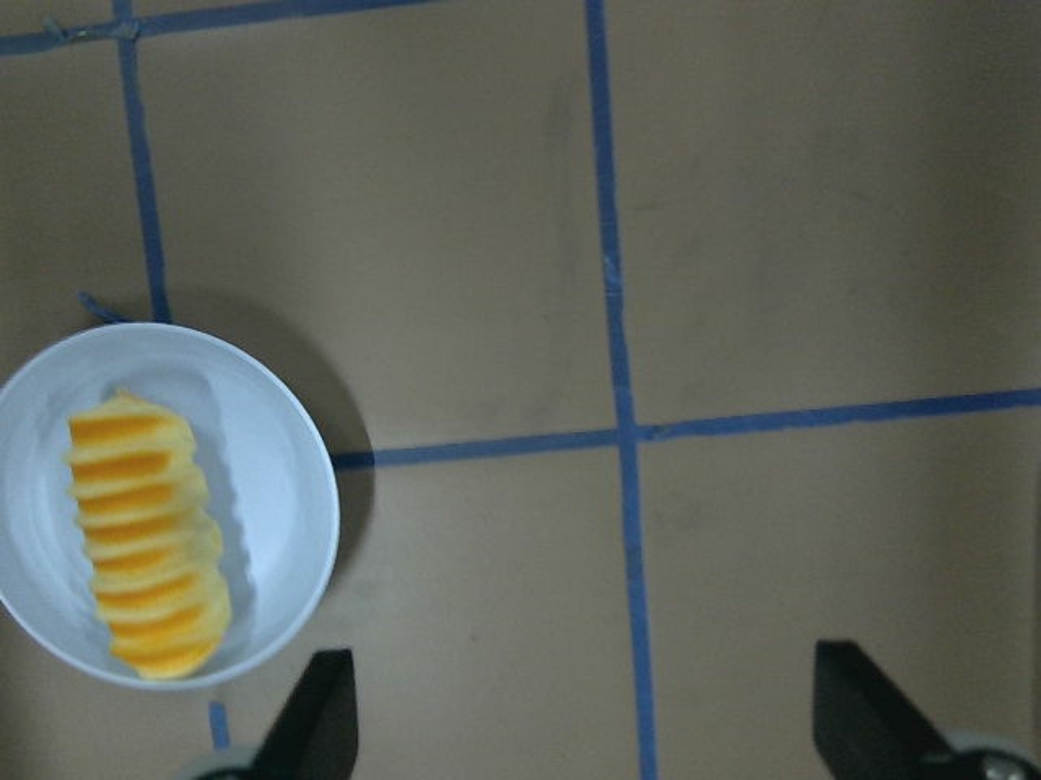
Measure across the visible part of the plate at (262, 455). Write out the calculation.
Real span: about 21.2 cm
Edges: (169, 325), (169, 689)
Span in the image = 689 - 325 = 364 px
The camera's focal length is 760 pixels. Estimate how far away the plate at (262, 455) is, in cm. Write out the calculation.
Depth = focal length * real span / span in the image = 760 * 21.2 / 364 = 44.3 cm
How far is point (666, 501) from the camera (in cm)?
44.9
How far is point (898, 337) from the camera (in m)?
0.433
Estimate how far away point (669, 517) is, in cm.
45.1
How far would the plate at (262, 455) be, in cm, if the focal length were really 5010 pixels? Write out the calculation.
Depth = focal length * real span / span in the image = 5010 * 21.2 / 364 = 291.8 cm
